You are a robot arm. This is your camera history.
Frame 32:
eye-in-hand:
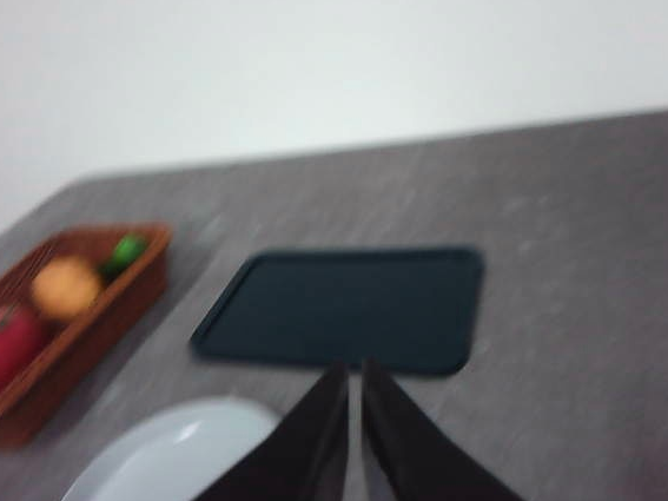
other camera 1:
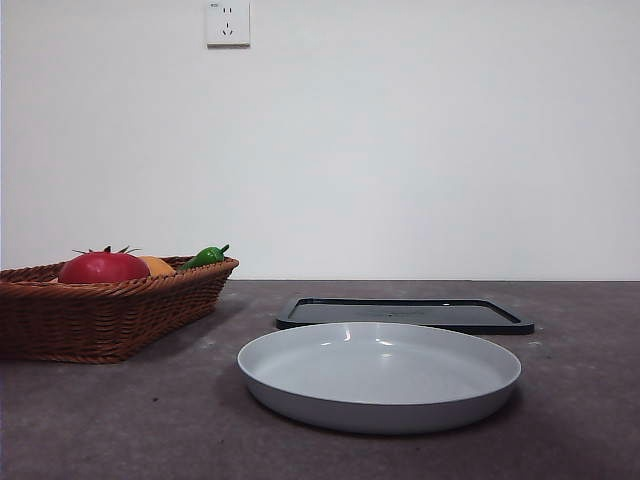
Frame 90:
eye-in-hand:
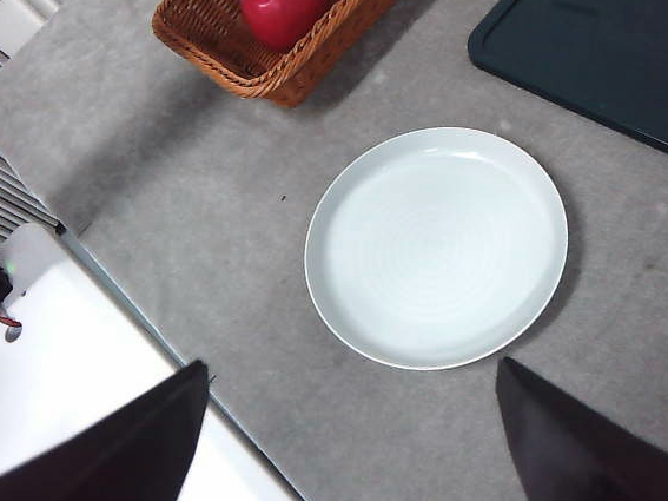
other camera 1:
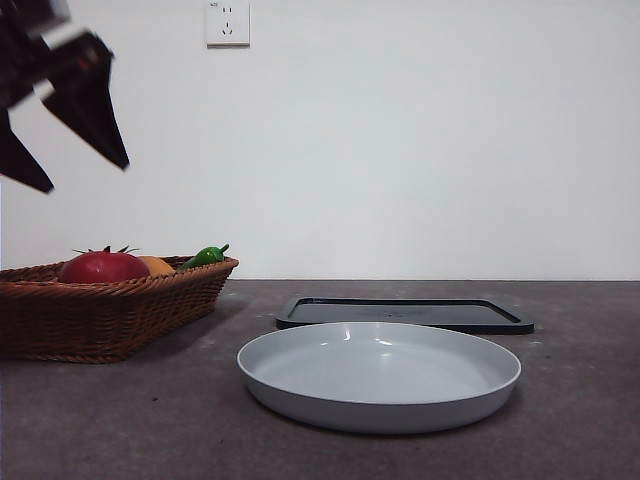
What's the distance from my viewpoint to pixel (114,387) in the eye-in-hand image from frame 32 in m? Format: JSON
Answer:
{"result_m": 0.505}
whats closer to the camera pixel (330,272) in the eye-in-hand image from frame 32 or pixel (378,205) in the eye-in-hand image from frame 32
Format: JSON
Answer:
{"result": "pixel (330,272) in the eye-in-hand image from frame 32"}
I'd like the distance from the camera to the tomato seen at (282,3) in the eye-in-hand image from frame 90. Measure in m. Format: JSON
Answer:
{"result_m": 0.449}
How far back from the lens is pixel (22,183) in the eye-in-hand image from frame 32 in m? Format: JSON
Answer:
{"result_m": 1.072}
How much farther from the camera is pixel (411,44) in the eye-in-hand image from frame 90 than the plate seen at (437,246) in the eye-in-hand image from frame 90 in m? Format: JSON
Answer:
{"result_m": 0.088}
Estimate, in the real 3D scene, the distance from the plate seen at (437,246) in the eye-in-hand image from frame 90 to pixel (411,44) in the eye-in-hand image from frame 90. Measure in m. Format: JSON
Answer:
{"result_m": 0.200}
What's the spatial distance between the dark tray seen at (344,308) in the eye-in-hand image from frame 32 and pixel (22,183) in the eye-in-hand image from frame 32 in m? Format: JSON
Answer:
{"result_m": 0.866}
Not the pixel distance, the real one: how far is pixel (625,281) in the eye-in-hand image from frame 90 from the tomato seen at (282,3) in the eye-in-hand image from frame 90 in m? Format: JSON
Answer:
{"result_m": 0.343}
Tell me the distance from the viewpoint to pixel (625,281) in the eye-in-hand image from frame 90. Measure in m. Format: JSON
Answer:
{"result_m": 0.328}
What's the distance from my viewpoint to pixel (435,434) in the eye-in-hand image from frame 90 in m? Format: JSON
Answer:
{"result_m": 0.335}
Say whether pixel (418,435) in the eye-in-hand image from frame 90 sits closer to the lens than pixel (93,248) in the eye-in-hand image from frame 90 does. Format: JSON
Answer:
{"result": true}
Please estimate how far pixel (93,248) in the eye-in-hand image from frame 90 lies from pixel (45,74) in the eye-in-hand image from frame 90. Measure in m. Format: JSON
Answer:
{"result_m": 0.288}
